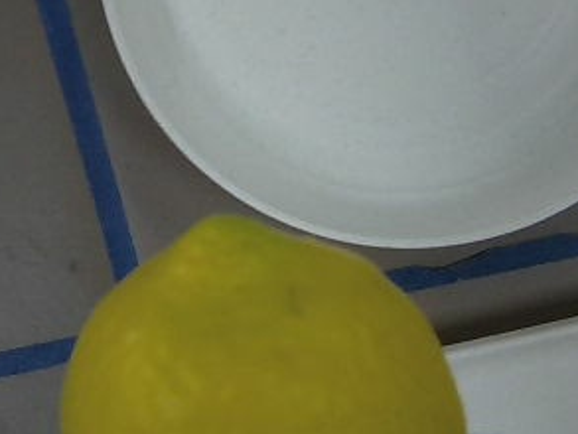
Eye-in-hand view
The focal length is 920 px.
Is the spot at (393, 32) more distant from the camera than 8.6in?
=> Yes.
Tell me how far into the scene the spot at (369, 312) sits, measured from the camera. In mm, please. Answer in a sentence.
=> The spot at (369, 312) sits 139mm from the camera.
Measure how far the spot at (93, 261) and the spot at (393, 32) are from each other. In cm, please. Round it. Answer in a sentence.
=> The estimated distance from the spot at (393, 32) to the spot at (93, 261) is 13cm.
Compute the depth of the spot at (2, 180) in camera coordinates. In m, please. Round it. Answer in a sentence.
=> Along the camera's viewing axis, the spot at (2, 180) is 0.32m out.
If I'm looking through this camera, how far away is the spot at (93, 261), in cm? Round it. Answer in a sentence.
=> The camera sees the spot at (93, 261) at a depth of 33cm.
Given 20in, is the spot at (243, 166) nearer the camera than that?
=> Yes.
